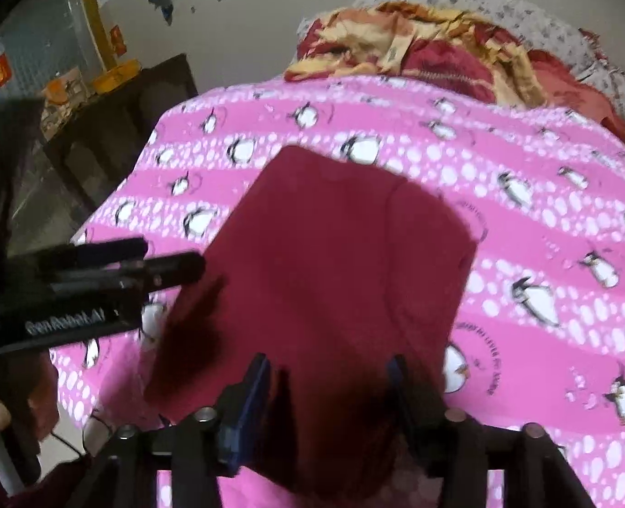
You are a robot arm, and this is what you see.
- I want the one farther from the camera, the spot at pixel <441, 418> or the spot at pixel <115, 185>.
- The spot at pixel <115, 185>.
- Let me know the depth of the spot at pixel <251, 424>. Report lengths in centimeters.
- 7.8cm.
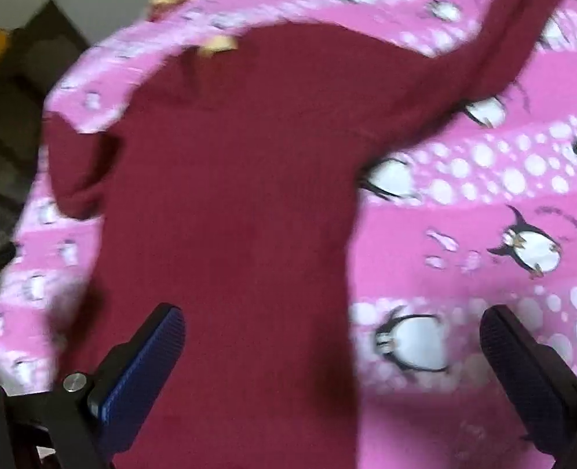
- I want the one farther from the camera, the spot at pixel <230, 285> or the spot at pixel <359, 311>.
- The spot at pixel <230, 285>.
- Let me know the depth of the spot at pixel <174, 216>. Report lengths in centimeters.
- 37.4cm.
